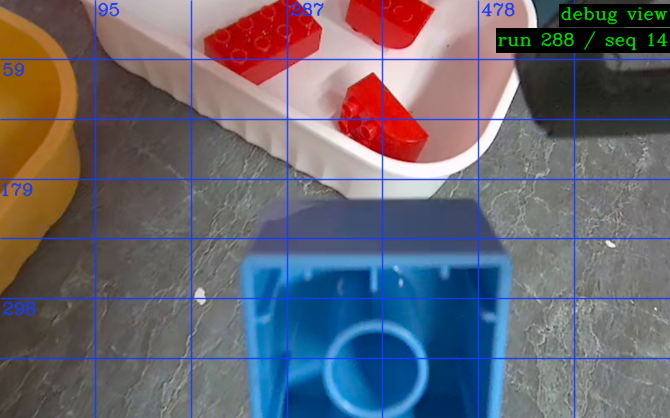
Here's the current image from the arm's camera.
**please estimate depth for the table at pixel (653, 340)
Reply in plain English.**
301 millimetres from the camera.

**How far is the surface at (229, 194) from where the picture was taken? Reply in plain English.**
Estimated at 300 millimetres.

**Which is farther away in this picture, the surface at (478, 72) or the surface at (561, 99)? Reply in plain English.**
The surface at (478, 72) is the more distant one.

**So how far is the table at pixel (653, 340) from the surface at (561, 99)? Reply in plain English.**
About 259 millimetres.

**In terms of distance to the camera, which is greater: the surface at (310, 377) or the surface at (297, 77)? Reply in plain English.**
The surface at (297, 77) is the farther one.

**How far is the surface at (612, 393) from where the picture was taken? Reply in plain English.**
I'd say 285 millimetres.

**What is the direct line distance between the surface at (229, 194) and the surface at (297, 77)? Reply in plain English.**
Somewhere around 82 millimetres.

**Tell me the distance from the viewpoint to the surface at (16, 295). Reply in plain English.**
266 millimetres.

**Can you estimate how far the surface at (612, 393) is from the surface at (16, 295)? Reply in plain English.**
They're about 292 millimetres apart.

